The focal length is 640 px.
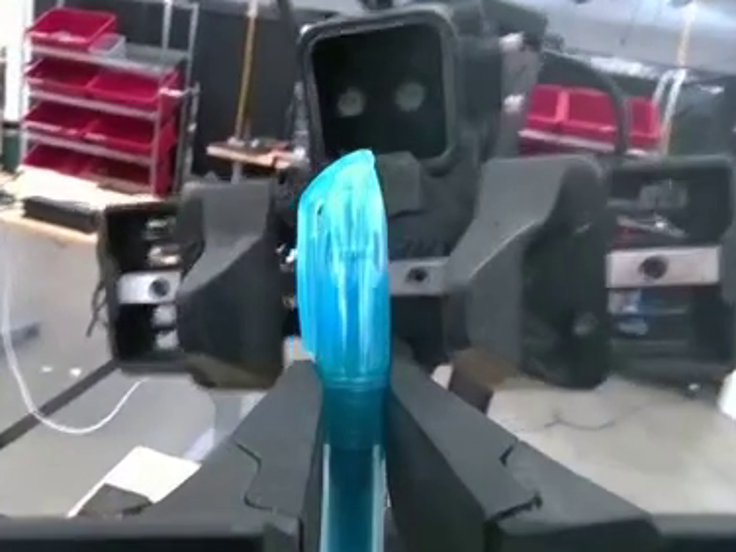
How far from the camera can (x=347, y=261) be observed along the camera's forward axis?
3.94 inches

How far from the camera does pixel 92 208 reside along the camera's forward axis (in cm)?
206.5

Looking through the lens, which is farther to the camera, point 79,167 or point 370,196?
point 79,167

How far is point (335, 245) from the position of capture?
10.1cm

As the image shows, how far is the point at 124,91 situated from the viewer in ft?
15.895

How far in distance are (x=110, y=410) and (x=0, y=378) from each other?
516 millimetres

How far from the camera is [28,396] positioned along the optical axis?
2456mm

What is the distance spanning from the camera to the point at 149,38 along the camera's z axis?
505.0 centimetres

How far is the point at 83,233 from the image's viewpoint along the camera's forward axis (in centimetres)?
200.1

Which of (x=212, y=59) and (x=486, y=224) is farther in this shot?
(x=212, y=59)

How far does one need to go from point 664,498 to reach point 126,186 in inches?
166.61

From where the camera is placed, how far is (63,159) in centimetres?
499.5

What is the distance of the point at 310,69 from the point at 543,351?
0.363 ft

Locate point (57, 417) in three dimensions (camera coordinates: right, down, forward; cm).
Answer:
(-121.9, 55.7, 235.5)

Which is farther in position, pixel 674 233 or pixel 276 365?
pixel 674 233

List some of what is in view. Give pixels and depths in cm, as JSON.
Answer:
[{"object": "blue marker", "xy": [343, 300], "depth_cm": 10.0}]

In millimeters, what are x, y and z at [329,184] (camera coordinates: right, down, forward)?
(-7, -15, 105)

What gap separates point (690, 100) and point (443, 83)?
16.517 feet
